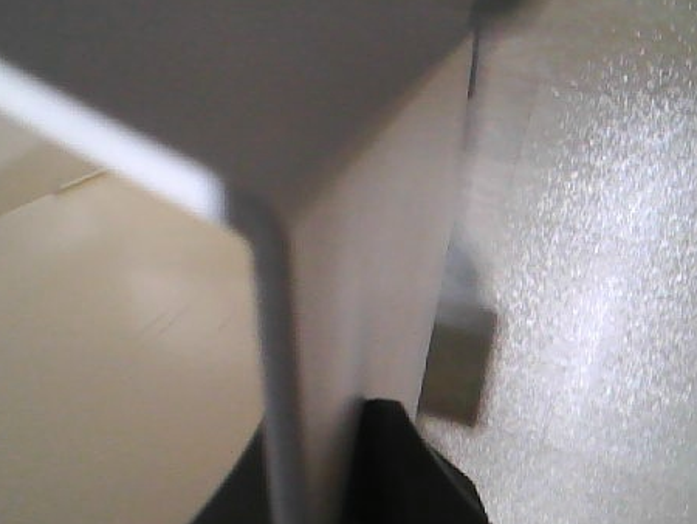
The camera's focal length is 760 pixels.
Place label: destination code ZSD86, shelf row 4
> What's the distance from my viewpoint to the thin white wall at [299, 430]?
about 100 millimeters
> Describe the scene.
A blurry pale panel with a rounded edge fills the middle of the view, with a dark grey face above it. A smooth beige surface is on the left, and a shiny speckled surface with a brown rectangular patch is on the right. A black shape pokes in at the bottom.
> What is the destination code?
The destination code is ZSD86.
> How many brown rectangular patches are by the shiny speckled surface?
Just one.
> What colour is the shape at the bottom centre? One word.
Black
